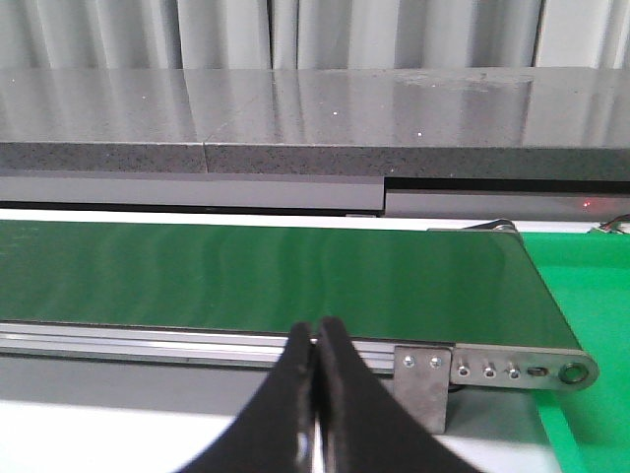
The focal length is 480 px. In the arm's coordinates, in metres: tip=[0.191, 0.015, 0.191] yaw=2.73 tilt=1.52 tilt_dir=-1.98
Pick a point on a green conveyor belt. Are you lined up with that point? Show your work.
Green conveyor belt: pixel (267, 267)
Spot straight below the gripper: below the image
Offset right in the image ≈ -0.039 m
Offset up in the image ≈ 0.233 m
Image right, in the arm's axes = (cos(yaw), sin(yaw)) = (cos(2.73), sin(2.73)) = (-0.916, 0.400)
Image up, in the arm's axes = (-sin(yaw), cos(yaw)) = (-0.400, -0.916)
Move = offset right × image right + offset up × image up = -0.039 × (-0.916, 0.400) + 0.233 × (-0.400, -0.916) = (-0.057, -0.229) m
Target = tip + move = (0.191, 0.015) + (-0.057, -0.229) = (0.134, -0.214) m
Length of the move = √((-0.057)² + (-0.229)²) = 0.236 m
Lined up (within 0.02 m)? 0.236 ≥ 0.02, so no
